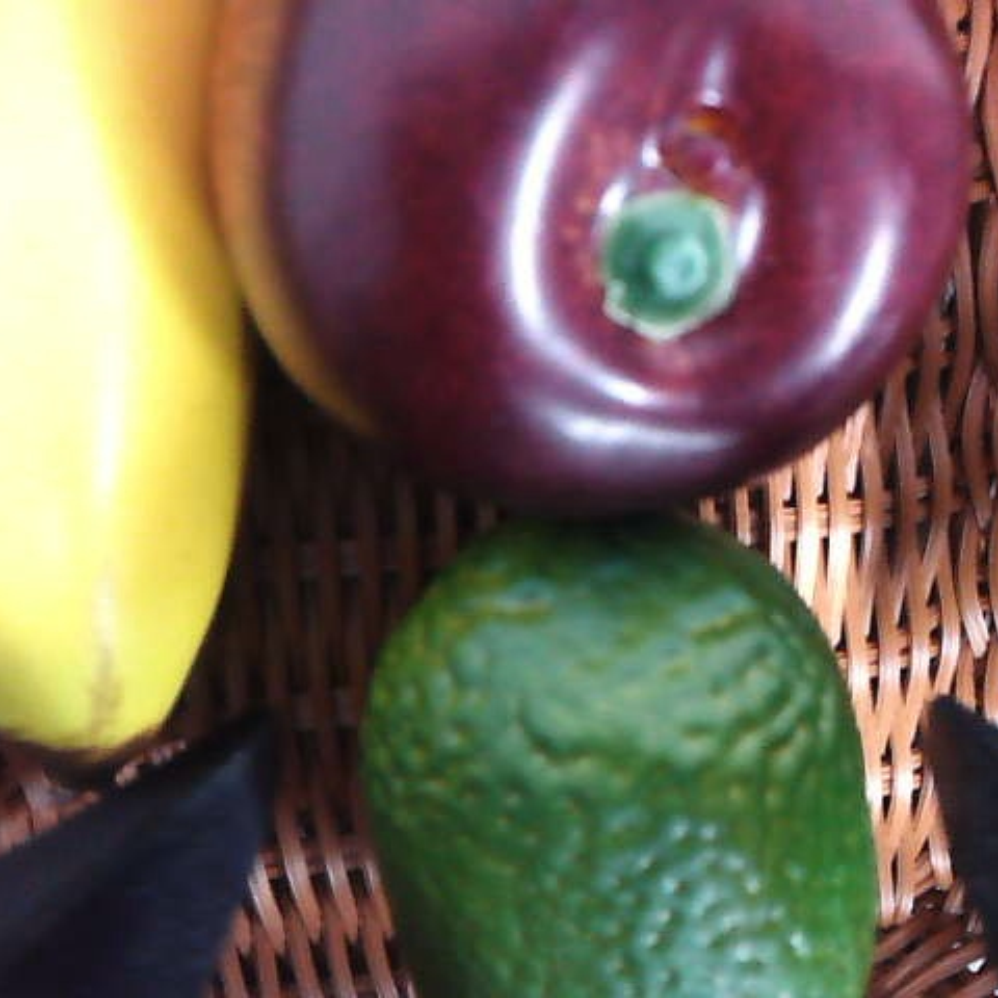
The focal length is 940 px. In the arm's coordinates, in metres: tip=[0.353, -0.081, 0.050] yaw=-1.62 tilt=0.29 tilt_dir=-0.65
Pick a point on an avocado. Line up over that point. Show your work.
Avocado: pixel (624, 770)
Spot straight below the gripper: (613, 726)
Error right in the image: about -0.005 m
Error up in the image: about 0.009 m, after correcting for the viewing angle (in raw pixels, the point is below the landing spot)
Image right, in the arm's axes = (cos(yaw), sin(yaw)) = (cos(-1.62), sin(-1.62)) = (-0.049, -0.999)
Image up, in the arm's axes = (-sin(yaw), cos(yaw)) = (0.999, -0.049)
Move = error right * image right + error up * image up = -0.005 * (-0.049, -0.999) + 0.009 * (0.999, -0.049) = (0.009, 0.005) m
New position = tip + move = (0.353, -0.081) + (0.009, 0.005) = (0.362, -0.076) m
Distance to move = sqrt(0.009^2 + 0.005^2) = 0.010 m
Lined up already (within 0.02 m)? 0.010 < 0.02, so yes
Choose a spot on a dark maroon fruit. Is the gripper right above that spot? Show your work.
Dark maroon fruit: pixel (612, 231)
Spot straight below the gripper: (613, 726)
Error right in the image: about -0.007 m
Error up in the image: about 0.057 m
Image right, in the arm's axes = (cos(yaw), sin(yaw)) = (cos(-1.62), sin(-1.62)) = (-0.049, -0.999)
Image up, in the arm's axes = (-sin(yaw), cos(yaw)) = (0.999, -0.049)
Move = error right * image right + error up * image up = -0.007 * (-0.049, -0.999) + 0.057 * (0.999, -0.049) = (0.057, 0.004) m
New position = tip + move = (0.353, -0.081) + (0.057, 0.004) = (0.410, -0.077) m
Distance to move = sqrt(0.057^2 + 0.004^2) = 0.057 m
Lined up (within 0.02 m)? 0.057 >= 0.02, so no
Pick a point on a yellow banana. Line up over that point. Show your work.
Yellow banana: pixel (73, 354)
Spot straight below the gripper: (613, 726)
Error right in the image: about -0.054 m
Error up in the image: about 0.048 m
Image right, in the arm's axes = (cos(yaw), sin(yaw)) = (cos(-1.62), sin(-1.62)) = (-0.049, -0.999)
Image up, in the arm's axes = (-sin(yaw), cos(yaw)) = (0.999, -0.049)
Move = error right * image right + error up * image up = -0.054 * (-0.049, -0.999) + 0.048 * (0.999, -0.049) = (0.051, 0.052) m
New position = tip + move = (0.353, -0.081) + (0.051, 0.052) = (0.404, -0.029) m
Distance to move = sqrt(0.051^2 + 0.052^2) = 0.073 m
Lined up already (within 0.02 m)? 0.073 >= 0.02, so no
